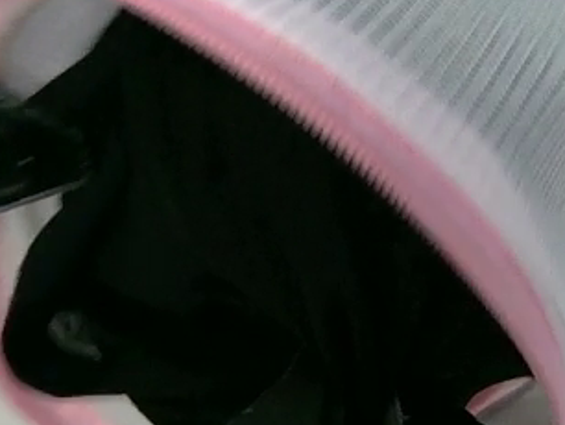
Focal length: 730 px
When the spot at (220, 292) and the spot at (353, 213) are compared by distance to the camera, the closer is the spot at (353, 213).
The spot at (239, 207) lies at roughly 13.1 cm from the camera.
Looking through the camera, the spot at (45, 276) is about 15.4 cm away.
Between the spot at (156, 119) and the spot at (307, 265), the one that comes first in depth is the spot at (307, 265).
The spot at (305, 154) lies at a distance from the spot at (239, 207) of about 1.6 cm.
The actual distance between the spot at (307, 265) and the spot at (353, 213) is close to 1.1 cm.
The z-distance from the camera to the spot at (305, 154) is 12.5 cm.
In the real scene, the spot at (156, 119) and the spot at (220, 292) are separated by 3.5 cm, point to point.
